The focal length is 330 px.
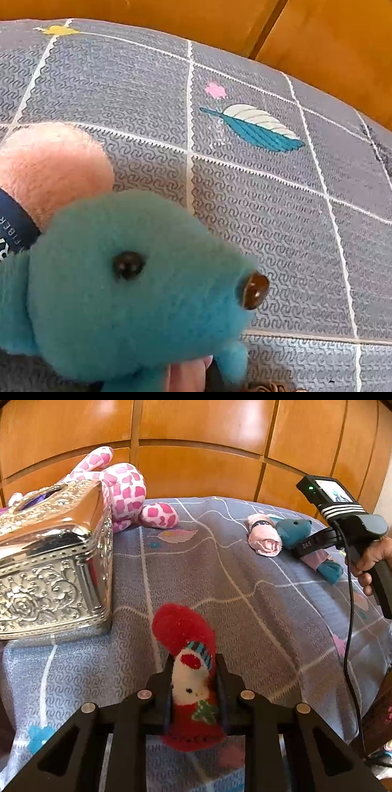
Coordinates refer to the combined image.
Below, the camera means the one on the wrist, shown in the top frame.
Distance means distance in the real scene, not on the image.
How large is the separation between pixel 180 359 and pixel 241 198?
121 millimetres

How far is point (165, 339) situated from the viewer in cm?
7.2

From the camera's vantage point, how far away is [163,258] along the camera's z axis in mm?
78

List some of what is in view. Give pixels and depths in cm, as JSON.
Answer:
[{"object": "teal plush", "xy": [130, 284], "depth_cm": 7.5}]

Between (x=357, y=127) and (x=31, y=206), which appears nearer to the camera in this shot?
(x=31, y=206)

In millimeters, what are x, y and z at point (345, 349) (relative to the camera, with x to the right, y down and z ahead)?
(82, 75, 150)

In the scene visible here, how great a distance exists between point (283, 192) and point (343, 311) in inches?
3.13

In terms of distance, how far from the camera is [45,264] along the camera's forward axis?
0.079 m

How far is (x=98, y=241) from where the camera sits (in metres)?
0.082

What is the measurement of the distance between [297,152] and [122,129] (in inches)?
4.98

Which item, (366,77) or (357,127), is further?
(366,77)

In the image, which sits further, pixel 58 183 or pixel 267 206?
pixel 267 206

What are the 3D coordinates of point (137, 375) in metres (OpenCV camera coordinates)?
(-0.015, 0.046, 0.076)

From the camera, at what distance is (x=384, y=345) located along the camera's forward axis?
0.164 m

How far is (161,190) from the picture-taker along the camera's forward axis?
0.168 meters

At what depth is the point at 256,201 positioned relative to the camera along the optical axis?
0.189 m

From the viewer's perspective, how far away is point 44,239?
0.085 m

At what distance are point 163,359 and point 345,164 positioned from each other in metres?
0.240
